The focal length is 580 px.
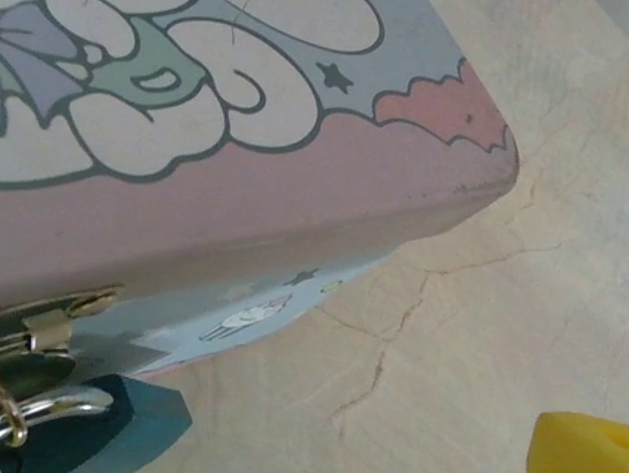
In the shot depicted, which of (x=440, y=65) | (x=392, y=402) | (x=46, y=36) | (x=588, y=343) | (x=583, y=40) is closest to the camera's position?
(x=46, y=36)

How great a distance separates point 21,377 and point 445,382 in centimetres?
13.1

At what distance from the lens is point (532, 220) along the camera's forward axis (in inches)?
9.80

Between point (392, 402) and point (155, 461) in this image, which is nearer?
point (155, 461)

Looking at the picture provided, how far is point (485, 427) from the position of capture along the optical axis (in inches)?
6.82

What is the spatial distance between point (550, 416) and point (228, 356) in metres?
0.071

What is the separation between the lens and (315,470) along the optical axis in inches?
5.31

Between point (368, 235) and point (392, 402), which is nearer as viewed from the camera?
point (368, 235)

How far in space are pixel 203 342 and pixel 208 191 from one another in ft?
0.191

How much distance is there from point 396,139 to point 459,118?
0.017m

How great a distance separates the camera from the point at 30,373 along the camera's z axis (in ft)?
0.222

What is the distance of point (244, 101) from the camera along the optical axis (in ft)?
0.225

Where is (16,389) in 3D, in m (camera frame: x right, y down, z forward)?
(-0.037, 0.019, 0.070)

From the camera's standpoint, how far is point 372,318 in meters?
0.169

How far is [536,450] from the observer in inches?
3.75

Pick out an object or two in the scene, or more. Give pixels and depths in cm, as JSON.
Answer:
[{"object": "padlock", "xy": [98, 438], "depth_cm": 7.7}]

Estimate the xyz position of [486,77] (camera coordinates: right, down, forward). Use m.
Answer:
(0.085, -0.079, 0.296)

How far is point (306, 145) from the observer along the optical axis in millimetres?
71
